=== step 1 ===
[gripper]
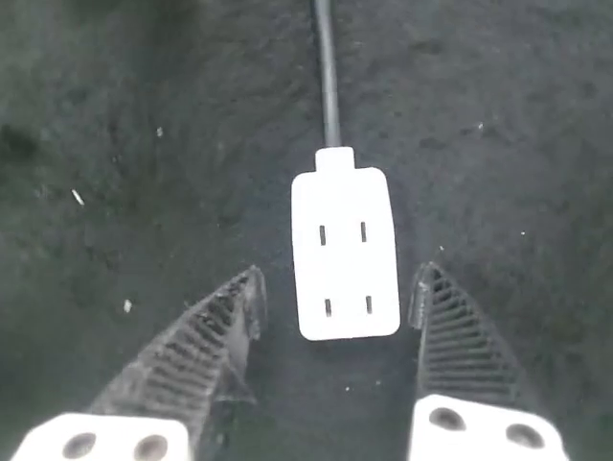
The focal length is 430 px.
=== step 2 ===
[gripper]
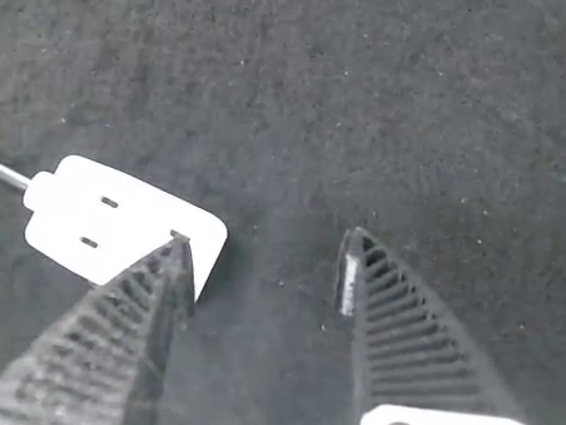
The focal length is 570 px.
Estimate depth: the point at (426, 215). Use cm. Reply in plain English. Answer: The depth of the point at (426, 215) is 16.6 cm.
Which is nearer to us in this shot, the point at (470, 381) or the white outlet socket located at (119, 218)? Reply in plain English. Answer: Of the two, the point at (470, 381) and the white outlet socket located at (119, 218), the one nearest the camera is the point at (470, 381).
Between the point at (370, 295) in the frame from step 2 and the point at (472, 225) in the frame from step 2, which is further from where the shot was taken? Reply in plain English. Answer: Depth comparison of the point at (472, 225) in the frame from step 2 and the point at (370, 295) in the frame from step 2: the farther is the point at (472, 225) in the frame from step 2.
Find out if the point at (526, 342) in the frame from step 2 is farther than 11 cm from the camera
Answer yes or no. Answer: Yes.
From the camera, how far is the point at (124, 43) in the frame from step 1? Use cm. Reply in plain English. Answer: The point at (124, 43) in the frame from step 1 sits 14.0 cm from the camera.
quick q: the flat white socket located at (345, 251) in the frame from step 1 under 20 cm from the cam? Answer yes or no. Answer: Yes.
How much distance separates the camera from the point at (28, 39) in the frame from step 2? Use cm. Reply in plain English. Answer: Relative to the camera, the point at (28, 39) in the frame from step 2 sits at a depth of 17.3 cm.
